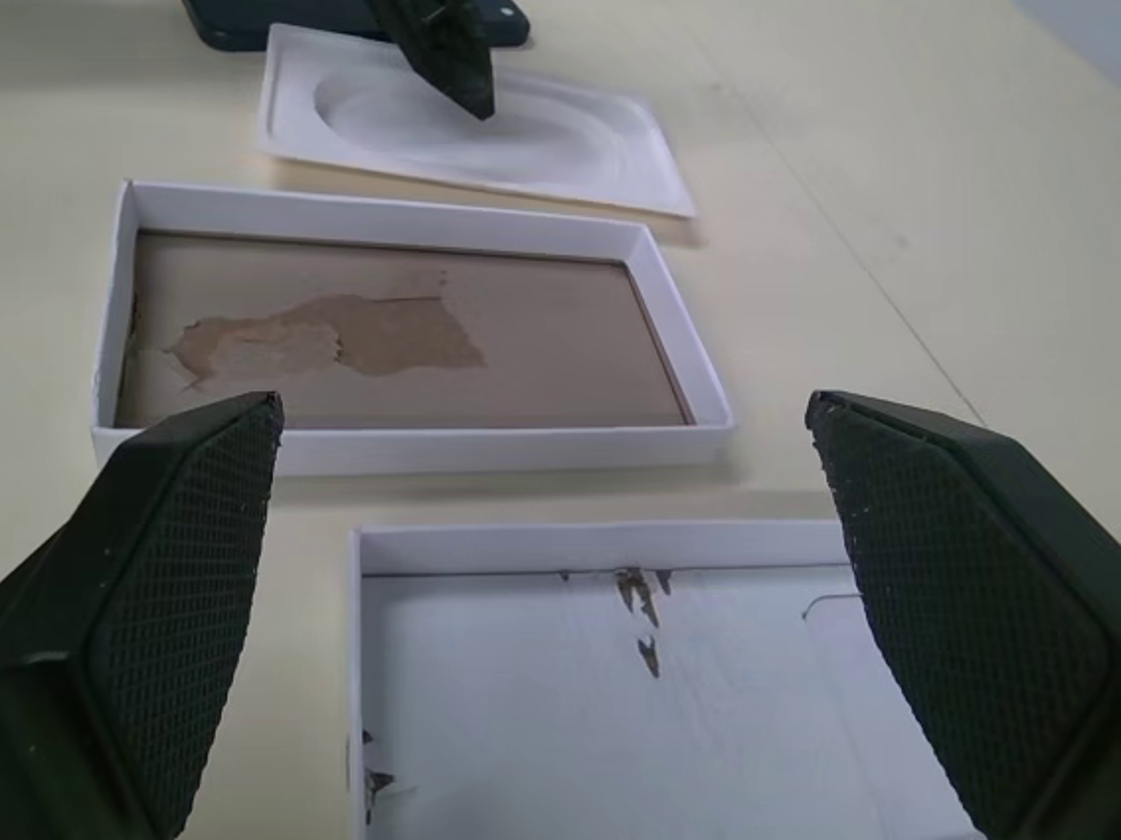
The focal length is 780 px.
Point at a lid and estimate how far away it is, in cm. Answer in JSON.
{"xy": [344, 103], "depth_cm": 31.3}
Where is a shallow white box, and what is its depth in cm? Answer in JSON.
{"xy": [517, 712], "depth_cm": 17.5}
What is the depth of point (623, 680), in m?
0.185
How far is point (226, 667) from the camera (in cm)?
7.9
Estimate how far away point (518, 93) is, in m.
0.345
